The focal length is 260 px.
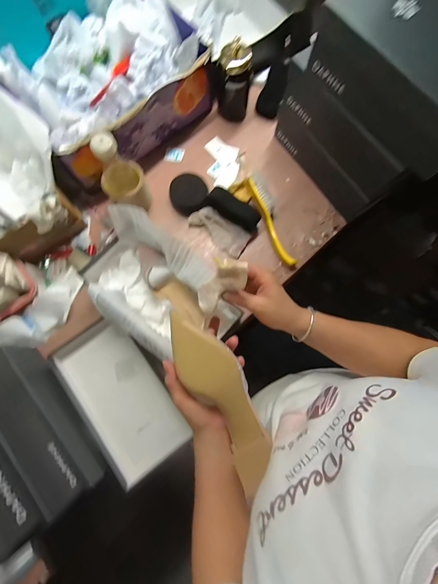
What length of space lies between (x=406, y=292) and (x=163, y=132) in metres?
1.11

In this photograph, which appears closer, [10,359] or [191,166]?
[10,359]

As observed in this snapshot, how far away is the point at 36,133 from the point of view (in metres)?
0.46

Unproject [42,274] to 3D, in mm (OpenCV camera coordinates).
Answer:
(-398, -40, 595)

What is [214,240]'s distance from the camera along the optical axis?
60.9 centimetres

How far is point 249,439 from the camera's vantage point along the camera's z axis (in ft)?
1.15

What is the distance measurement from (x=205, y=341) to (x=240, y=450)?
0.471ft

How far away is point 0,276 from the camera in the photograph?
0.51 metres

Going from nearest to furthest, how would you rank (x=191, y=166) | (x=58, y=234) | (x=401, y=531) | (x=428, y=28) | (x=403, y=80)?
(x=401, y=531) → (x=403, y=80) → (x=428, y=28) → (x=58, y=234) → (x=191, y=166)

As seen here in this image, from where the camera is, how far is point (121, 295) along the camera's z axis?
1.644ft

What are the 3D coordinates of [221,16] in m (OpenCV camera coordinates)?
(0.006, -0.739, 0.706)

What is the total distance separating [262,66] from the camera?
67.9 centimetres

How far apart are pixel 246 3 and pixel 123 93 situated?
0.47 m

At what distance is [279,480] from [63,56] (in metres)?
0.83

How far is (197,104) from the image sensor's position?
63.0 cm

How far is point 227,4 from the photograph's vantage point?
0.72m

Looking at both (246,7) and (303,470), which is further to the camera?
(246,7)

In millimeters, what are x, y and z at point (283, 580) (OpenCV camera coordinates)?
(50, 224, 204)

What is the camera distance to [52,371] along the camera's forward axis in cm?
52.2

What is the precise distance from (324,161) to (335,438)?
0.55 metres

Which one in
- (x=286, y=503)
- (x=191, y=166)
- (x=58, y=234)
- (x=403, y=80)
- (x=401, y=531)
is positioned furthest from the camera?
(x=191, y=166)

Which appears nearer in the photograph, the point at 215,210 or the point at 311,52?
the point at 311,52

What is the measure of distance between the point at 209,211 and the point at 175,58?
0.999ft
